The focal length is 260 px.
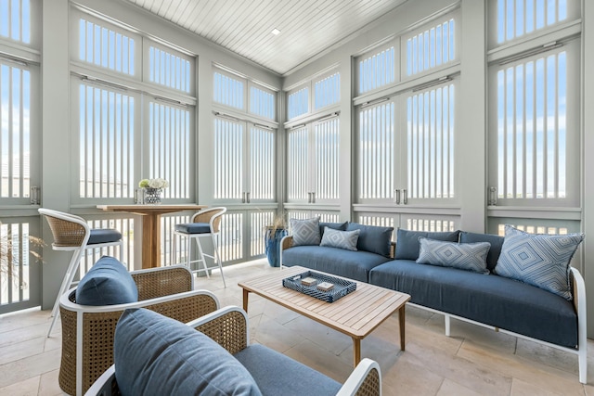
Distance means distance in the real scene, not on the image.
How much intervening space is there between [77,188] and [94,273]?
2382 millimetres

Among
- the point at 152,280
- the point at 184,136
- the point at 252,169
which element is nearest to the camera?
the point at 152,280

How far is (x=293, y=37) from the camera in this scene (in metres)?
3.89

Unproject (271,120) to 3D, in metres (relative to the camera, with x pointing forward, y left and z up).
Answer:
(5.08, 0.50, 1.52)

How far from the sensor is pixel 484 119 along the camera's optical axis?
2.78 m

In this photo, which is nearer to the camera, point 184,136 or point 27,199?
point 27,199

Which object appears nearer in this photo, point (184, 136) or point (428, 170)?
point (428, 170)

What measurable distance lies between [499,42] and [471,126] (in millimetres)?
906

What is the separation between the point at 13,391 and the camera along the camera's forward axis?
159 centimetres

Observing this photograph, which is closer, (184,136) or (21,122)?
(21,122)

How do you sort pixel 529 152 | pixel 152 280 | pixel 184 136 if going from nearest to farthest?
1. pixel 152 280
2. pixel 529 152
3. pixel 184 136

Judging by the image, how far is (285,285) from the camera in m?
2.19

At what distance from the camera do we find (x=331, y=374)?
1763mm

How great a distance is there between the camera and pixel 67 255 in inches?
114

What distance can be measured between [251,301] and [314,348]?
45.9 inches

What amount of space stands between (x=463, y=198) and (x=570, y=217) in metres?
0.84

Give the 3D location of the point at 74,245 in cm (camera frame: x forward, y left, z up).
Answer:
(239, 204, -44)

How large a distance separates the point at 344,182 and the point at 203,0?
300 cm

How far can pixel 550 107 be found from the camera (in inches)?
97.3

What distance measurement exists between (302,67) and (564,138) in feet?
12.5

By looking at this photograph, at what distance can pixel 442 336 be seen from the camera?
2256 mm

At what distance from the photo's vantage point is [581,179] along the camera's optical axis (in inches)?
89.6

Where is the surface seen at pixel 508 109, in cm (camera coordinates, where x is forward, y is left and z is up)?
(271, -220, 92)
